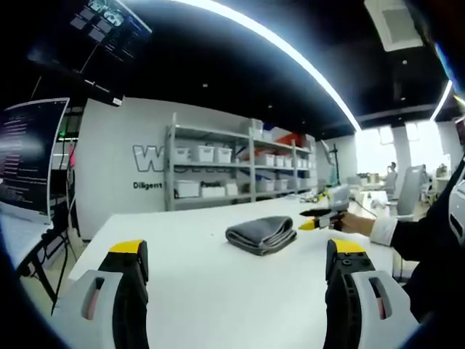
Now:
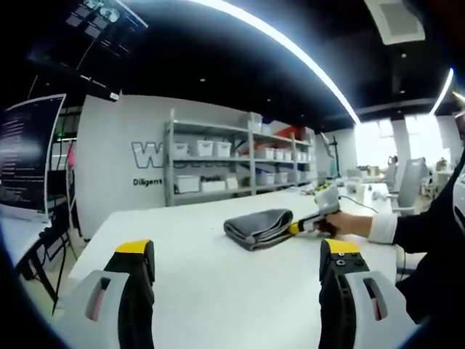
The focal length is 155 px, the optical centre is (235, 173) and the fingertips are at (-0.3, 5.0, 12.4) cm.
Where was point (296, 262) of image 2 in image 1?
[298, 268]
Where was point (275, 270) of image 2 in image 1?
[278, 275]
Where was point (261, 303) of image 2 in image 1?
[263, 307]
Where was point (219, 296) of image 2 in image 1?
[219, 299]
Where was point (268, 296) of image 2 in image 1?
[270, 300]
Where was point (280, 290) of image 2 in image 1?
[282, 295]
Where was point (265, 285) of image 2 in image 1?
[267, 290]
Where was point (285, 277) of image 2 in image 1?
[287, 282]
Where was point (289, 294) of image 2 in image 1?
[292, 299]
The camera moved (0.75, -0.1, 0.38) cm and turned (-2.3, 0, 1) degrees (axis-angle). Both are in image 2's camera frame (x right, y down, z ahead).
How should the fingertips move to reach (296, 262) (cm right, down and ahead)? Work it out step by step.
In image 1: (298, 268)
Lens distortion: too large to triangulate
Estimated depth: about 28.3 cm
Right of the camera: about 13.6 cm
Down from the camera: about 19.6 cm
From the fingertips = (right, down, depth) - fingertips = (13.6, 19.6, 28.3) - (-0.3, 5.0, 12.4) = (13.9, 14.6, 15.9) cm
Is that point where the fingertips would close? no
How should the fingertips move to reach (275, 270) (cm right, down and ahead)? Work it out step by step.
In image 1: (278, 275)
Lens distortion: too large to triangulate
Estimated depth: about 26.7 cm
Right of the camera: about 8.3 cm
Down from the camera: about 19.9 cm
From the fingertips = (right, down, depth) - fingertips = (8.3, 19.9, 26.7) - (-0.3, 5.0, 12.4) = (8.6, 14.9, 14.3) cm
Is that point where the fingertips would close? no
